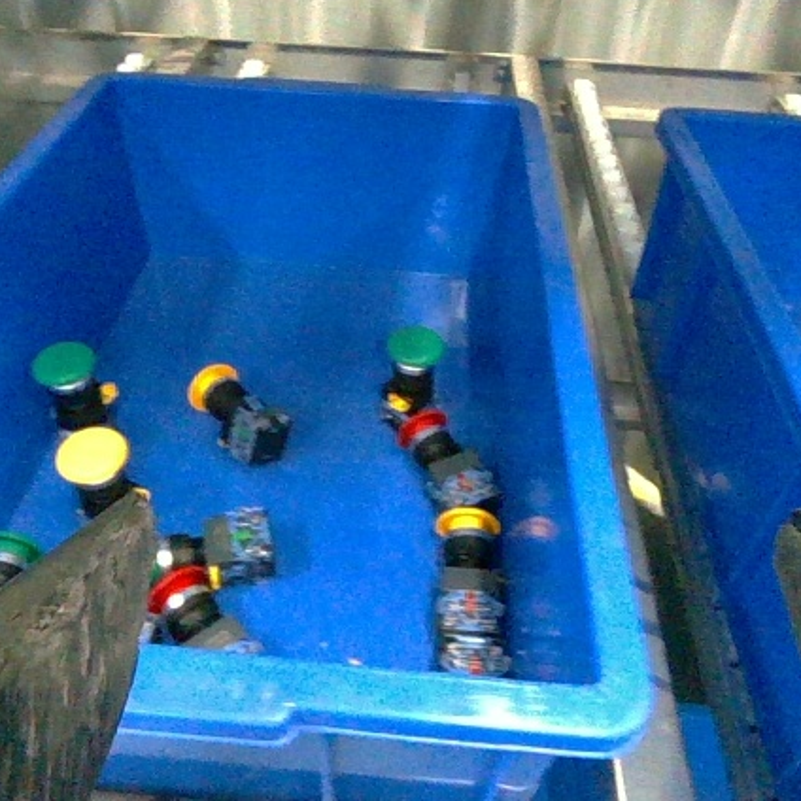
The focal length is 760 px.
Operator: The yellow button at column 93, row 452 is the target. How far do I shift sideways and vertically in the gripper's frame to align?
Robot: Left by 18.3 cm and down by 20.3 cm
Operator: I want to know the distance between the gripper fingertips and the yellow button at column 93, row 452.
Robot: Approx. 39.3 cm
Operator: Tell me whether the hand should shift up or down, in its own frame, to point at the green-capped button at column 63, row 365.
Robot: Down
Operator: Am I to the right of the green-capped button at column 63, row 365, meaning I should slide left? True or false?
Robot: True
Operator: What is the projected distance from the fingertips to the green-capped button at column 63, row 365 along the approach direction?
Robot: Approx. 34.7 cm
